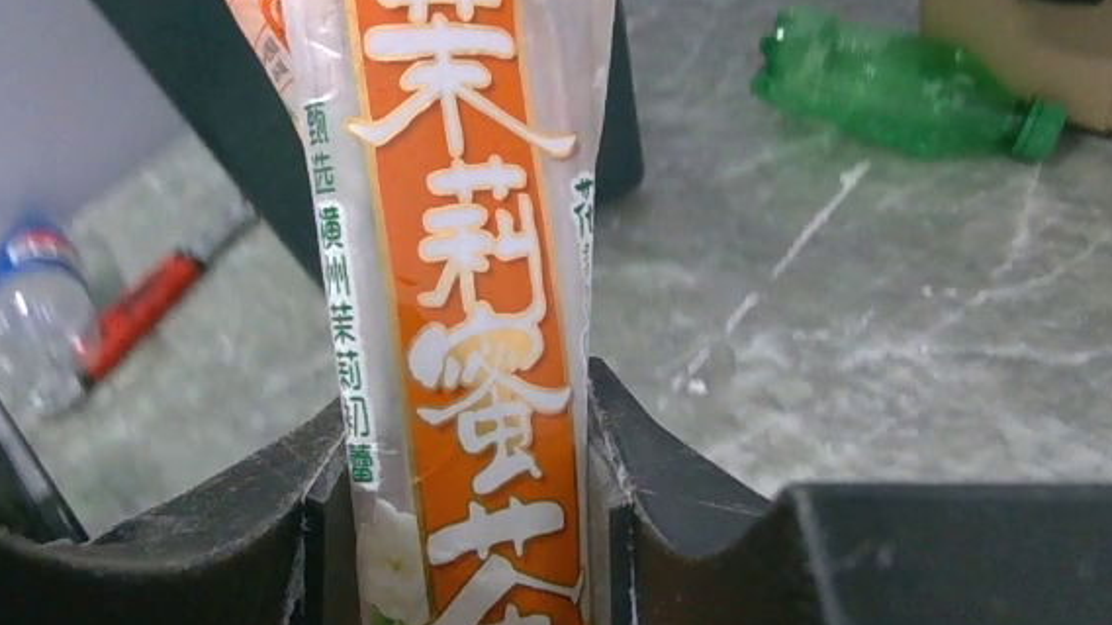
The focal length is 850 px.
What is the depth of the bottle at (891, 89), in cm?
43.2
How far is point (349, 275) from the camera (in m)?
0.09
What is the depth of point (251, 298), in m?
0.55
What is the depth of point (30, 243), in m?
0.56
